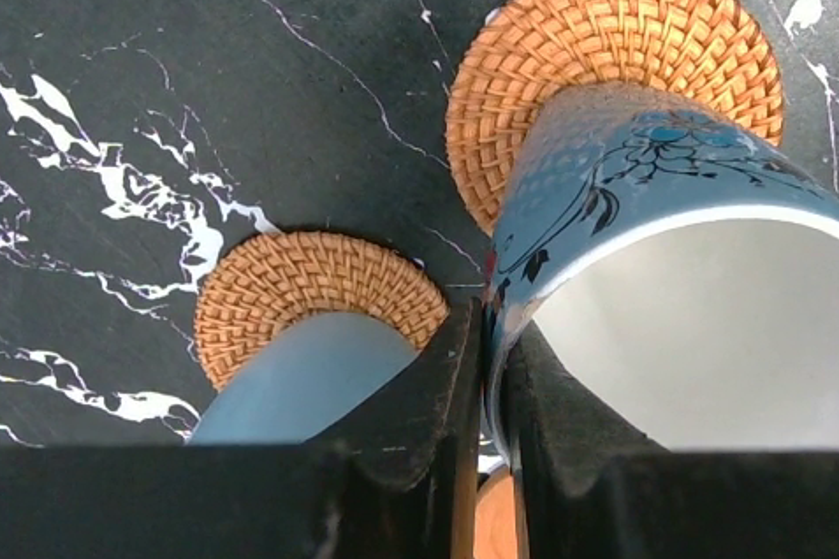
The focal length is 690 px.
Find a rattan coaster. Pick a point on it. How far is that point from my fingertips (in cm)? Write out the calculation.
Where the fingertips would meet: pixel (494, 320), depth ≈ 14.9 cm
Rattan coaster: pixel (560, 44), depth ≈ 20.7 cm
Forward = object depth - fingertip depth = 20.7 - 14.9 = 5.8 cm
Right of the fingertips ≈ 1.9 cm
Down from the fingertips ≈ -7.5 cm
Distance = sqrt(forward^2 + right^2 + down^2) = sqrt(5.8^2 + 1.9^2 + (-7.5)^2) = 9.7 cm
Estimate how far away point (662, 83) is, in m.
0.21
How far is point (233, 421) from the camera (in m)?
0.19
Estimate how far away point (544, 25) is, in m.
0.20
